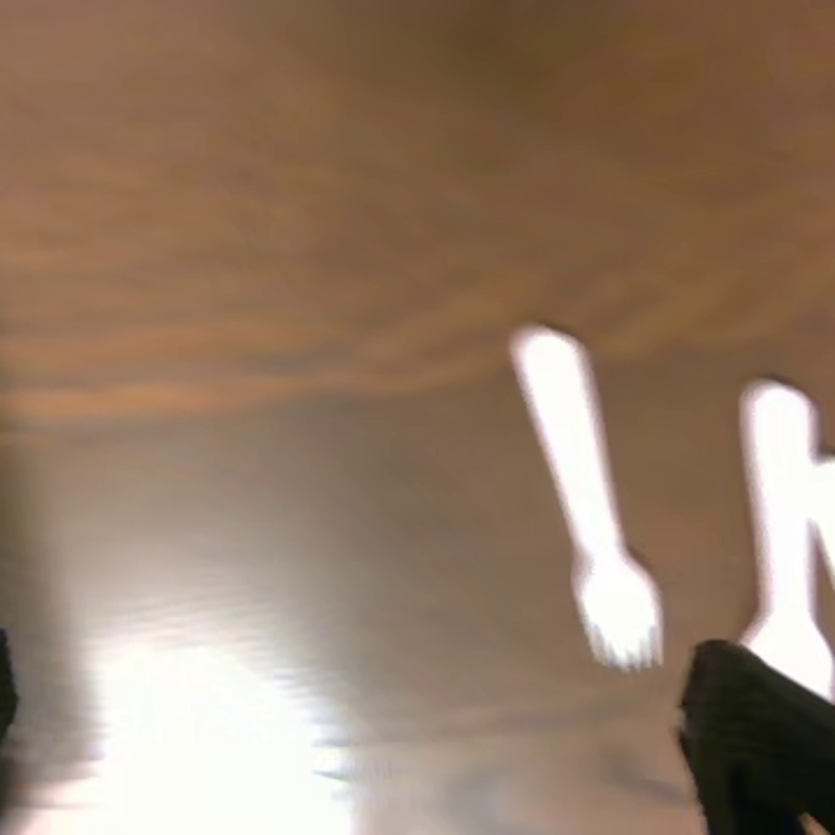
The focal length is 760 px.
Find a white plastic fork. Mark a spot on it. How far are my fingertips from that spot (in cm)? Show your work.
Where the fingertips would meet: at (339, 691), depth ~ 9.5 cm
White plastic fork: at (618, 601), depth ~ 34.7 cm
Ahead = object depth - fingertip depth = 34.7 - 9.5 = 25.2 cm
Right of the fingertips ~ 12.8 cm
Down from the fingertips ~ 5.2 cm
Total distance = sqrt(ahead**2 + right**2 + down**2) = sqrt(25.2**2 + 12.8**2 + 5.2**2) = 28.7 cm
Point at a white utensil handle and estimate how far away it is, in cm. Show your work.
Pixel: (557, 379)
Edges: (539, 329), (614, 553)
Span in pixels = sqrt((614 - 539)**2 + (553 - 329)**2) = 236 px
Physical span ~ 10.9 cm
Distance from the camera = focal length * physical span / span in pixels = 760 * 10.9 / 236 = 35.1 cm
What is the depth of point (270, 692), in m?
0.35
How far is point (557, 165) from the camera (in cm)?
34.3
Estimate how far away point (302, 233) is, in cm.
34.6
